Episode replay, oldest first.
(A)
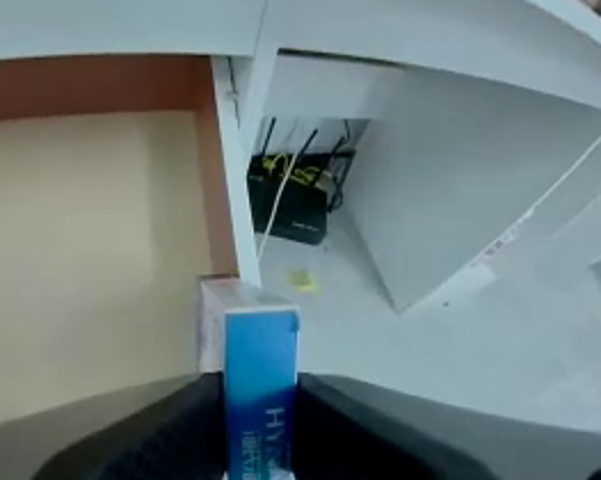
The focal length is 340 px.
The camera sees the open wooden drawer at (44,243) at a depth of 21.6cm.
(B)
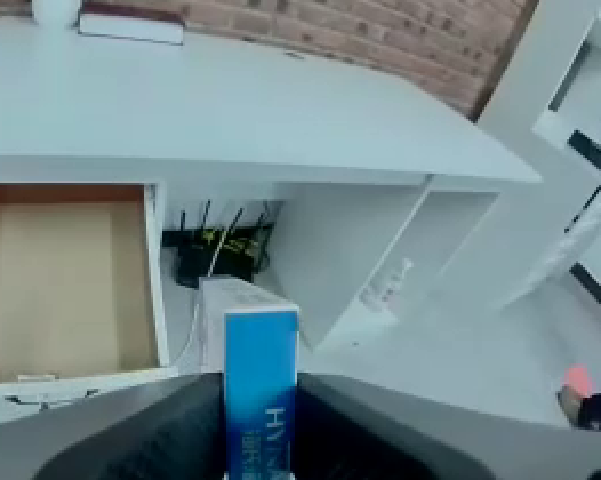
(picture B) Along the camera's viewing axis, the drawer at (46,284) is 40.7cm out.
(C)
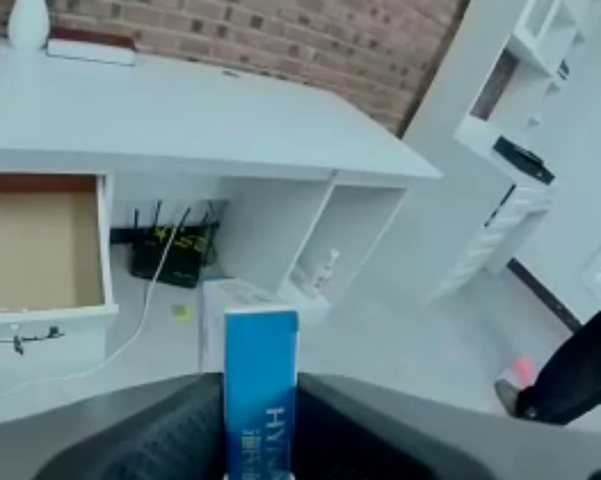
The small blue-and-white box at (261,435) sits 9.2cm from the camera.
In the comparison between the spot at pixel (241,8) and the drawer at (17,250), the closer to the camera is the drawer at (17,250).
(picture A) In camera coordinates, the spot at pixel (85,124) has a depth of 23.7cm.
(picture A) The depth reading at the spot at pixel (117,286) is 23.4cm.
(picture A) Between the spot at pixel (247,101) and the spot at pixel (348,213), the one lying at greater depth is the spot at pixel (348,213).
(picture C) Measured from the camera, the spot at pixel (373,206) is 104.8cm away.
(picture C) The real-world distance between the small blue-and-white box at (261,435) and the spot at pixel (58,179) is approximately 65.1cm.
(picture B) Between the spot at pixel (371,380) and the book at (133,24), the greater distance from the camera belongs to the spot at pixel (371,380).
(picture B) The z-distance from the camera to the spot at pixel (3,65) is 33.5cm.
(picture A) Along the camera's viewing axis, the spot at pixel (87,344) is 22.0cm out.
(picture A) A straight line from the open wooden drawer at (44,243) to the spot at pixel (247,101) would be 18.5cm long.
